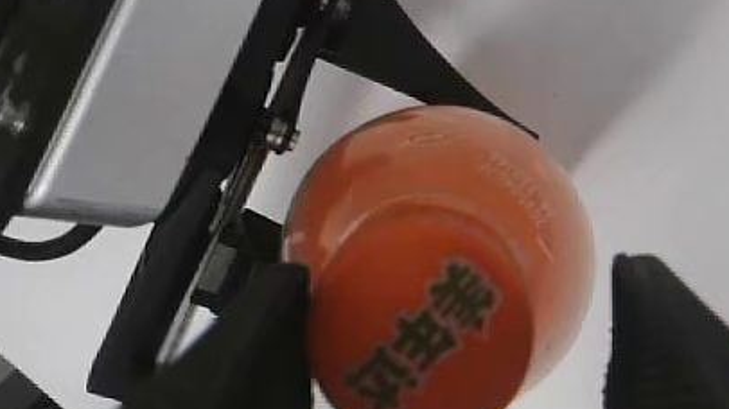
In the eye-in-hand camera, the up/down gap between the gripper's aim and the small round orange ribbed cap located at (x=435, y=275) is 0.013 m up.
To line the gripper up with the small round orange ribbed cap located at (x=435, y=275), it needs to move 0.003 m left.
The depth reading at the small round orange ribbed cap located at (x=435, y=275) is 0.109 m.
